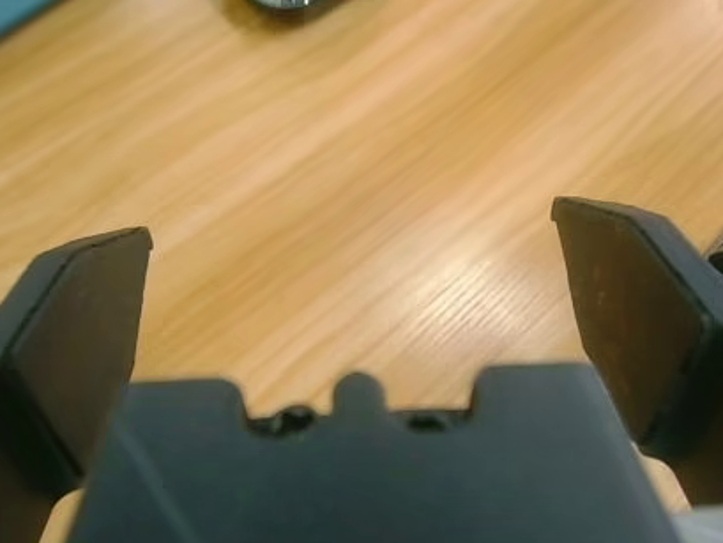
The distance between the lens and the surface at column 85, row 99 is 12.2 inches.
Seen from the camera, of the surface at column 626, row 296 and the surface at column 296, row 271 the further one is the surface at column 296, row 271.
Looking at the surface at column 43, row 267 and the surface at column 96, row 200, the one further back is the surface at column 96, row 200.
